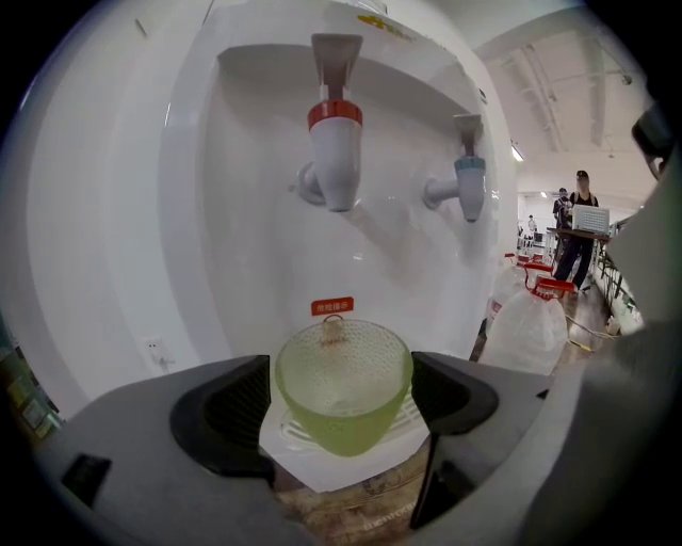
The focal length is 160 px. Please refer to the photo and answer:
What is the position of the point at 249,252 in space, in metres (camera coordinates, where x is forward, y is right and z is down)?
(0.103, -0.064, -0.015)

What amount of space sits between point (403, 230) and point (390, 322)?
9.4 cm

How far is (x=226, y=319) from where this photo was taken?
0.106 metres

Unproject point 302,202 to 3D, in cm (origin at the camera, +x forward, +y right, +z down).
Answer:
(10.7, -2.8, -5.1)

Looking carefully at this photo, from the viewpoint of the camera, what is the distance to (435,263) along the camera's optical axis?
6.42 inches

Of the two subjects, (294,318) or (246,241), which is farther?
(294,318)

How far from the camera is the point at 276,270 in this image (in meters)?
0.113

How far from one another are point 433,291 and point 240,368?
7.55 inches

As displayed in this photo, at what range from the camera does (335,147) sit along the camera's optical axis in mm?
59

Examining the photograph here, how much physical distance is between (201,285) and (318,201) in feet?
0.342

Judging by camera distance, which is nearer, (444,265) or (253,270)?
(253,270)

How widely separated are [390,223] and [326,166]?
8.7 cm

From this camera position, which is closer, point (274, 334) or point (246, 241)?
point (246, 241)

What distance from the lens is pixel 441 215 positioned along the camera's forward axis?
0.150 m

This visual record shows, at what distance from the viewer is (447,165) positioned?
0.134m

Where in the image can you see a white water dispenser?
(212, 212)

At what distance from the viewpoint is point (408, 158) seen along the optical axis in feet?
0.403

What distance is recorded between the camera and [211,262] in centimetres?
9.3
